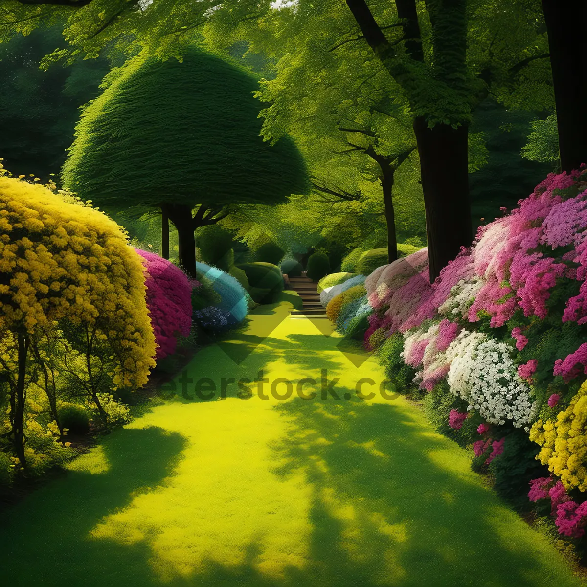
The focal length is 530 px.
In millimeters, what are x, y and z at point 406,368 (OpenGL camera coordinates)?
(1671, -1101, -7875)

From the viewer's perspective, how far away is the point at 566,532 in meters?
3.39

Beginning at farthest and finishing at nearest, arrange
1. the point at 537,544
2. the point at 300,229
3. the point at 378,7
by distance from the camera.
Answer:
the point at 300,229 → the point at 378,7 → the point at 537,544

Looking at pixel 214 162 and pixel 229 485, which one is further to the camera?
pixel 214 162

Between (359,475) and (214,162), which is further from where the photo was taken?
(214,162)

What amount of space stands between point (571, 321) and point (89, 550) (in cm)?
384

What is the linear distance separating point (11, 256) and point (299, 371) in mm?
5754

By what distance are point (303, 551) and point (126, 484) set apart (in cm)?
187

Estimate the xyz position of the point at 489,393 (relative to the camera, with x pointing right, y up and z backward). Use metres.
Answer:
(1.71, -0.87, -4.65)

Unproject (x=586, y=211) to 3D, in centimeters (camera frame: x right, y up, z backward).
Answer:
(239, 67, -435)

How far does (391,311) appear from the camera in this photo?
9836mm

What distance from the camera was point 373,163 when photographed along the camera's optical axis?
16.1 m

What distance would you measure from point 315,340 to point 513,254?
7.62 m

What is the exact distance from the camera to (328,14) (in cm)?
994

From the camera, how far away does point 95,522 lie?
4.02 meters

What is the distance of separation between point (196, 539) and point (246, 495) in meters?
0.75

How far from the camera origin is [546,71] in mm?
9539

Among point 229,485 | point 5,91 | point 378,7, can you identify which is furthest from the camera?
point 5,91

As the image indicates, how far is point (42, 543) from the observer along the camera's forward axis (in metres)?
3.70

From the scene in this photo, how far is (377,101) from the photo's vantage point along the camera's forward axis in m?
11.0

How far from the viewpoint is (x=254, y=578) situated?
130 inches

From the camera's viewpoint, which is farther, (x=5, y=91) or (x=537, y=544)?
(x=5, y=91)

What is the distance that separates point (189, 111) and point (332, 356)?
6106 millimetres
